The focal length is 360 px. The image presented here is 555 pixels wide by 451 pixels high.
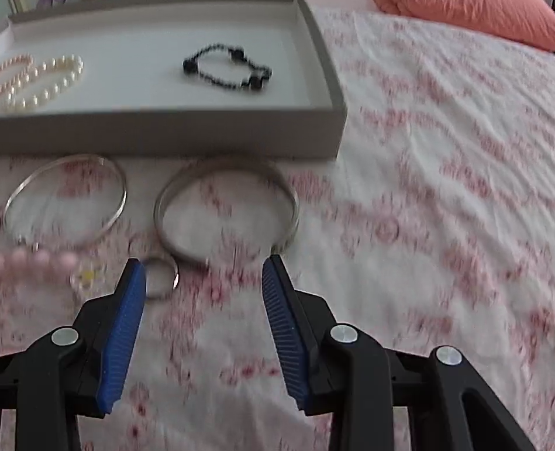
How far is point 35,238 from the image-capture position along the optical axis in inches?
6.03

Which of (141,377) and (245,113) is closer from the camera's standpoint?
(141,377)

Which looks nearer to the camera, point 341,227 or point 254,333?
point 254,333

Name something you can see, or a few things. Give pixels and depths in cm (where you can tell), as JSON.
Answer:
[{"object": "thin bangle", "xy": [65, 199]}, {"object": "small silver ring", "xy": [159, 278]}, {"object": "cuff", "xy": [226, 205], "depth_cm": 17.7}, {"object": "tray", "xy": [123, 141], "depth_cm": 17.9}]

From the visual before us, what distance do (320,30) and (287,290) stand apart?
208mm

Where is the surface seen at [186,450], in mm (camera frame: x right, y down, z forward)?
(-28, 82, 109)

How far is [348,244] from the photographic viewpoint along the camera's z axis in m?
0.17

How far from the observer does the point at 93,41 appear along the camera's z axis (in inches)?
10.95

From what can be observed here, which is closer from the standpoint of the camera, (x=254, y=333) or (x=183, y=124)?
(x=254, y=333)

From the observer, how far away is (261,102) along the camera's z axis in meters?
0.23

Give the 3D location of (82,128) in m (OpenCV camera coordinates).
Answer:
(-0.104, -0.051, 0.168)

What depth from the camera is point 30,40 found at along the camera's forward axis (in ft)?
0.94

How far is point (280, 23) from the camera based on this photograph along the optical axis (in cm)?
30.6

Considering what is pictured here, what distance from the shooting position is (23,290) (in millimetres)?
135

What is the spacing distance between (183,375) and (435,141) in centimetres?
20.0

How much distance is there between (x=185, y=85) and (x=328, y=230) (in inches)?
5.85

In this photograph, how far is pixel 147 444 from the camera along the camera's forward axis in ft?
0.35
